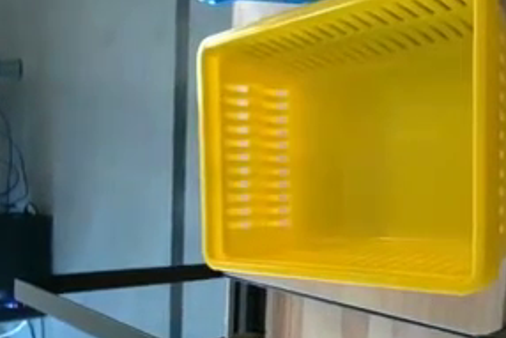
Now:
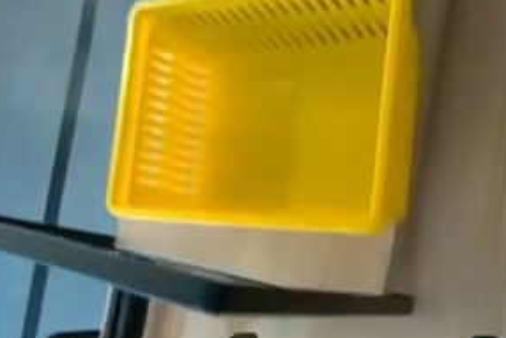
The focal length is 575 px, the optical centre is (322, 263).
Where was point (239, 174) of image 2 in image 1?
[334, 196]
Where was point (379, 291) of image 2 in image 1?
[497, 327]
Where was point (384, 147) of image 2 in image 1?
[483, 201]
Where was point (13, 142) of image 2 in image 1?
[135, 123]
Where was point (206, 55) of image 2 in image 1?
[282, 76]
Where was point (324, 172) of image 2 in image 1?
[424, 188]
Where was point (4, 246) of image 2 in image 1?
out of view
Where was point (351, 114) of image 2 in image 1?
[447, 120]
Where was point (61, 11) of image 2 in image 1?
out of view
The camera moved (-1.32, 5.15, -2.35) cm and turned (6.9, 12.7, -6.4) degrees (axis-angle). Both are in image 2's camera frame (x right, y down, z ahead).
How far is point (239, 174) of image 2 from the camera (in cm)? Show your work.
In image 1: (334, 196)
Lens distortion: small
With the camera's turn undone = (334, 196) rotated by (-6.9, -12.7, 6.4) degrees = (209, 260)
Parallax in y = 260 - 174 = 86 px
Pixels from centre = 260 - 263 = -3 px
Depth = (focal length * move down - pixels from centre * move ahead) / parallax = (575 * 5.15 - (-3) * (-2.35)) / 86 = (2961.25 - 7.05) / 86 = 2954.2 / 86 = 34.4 cm
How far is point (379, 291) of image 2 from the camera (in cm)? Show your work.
In image 1: (497, 327)
Lens distortion: small
With the camera's turn undone = (497, 327) rotated by (-6.9, -12.7, 6.4) degrees = (355, 406)
Parallax in y = 406 - 291 = 115 px
Pixels from centre = 406 - 263 = 143 px
Depth = (focal length * move down - pixels from centre * move ahead) / parallax = (575 * 5.15 - 143 * (-2.35)) / 115 = (2961.25 - (-336.05)) / 115 = 3297.3 / 115 = 28.7 cm
